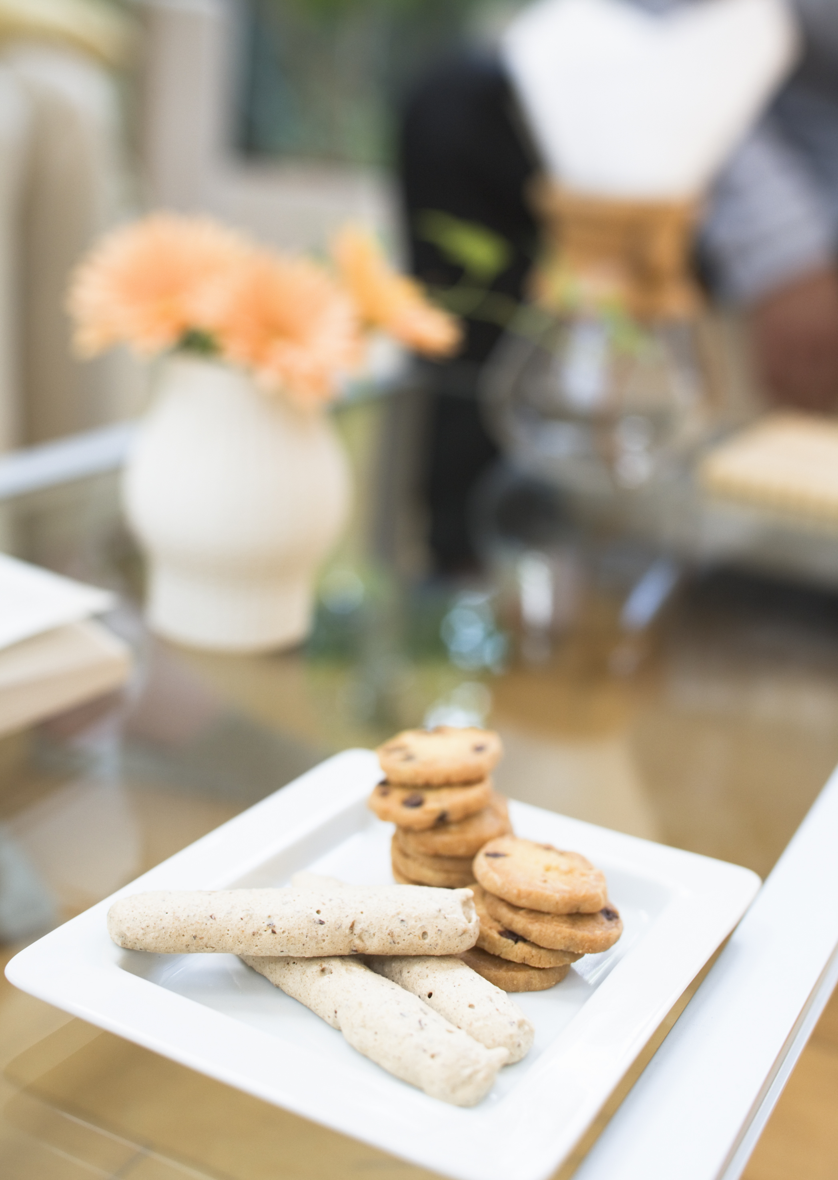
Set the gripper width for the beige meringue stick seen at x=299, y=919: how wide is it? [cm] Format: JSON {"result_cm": 2.0}
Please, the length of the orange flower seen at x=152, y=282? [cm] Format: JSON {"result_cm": 8.5}
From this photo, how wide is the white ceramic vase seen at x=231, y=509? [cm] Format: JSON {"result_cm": 10.5}
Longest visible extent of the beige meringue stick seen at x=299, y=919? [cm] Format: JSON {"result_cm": 11.6}
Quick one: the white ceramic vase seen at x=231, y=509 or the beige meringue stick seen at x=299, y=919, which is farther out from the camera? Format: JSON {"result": "white ceramic vase"}
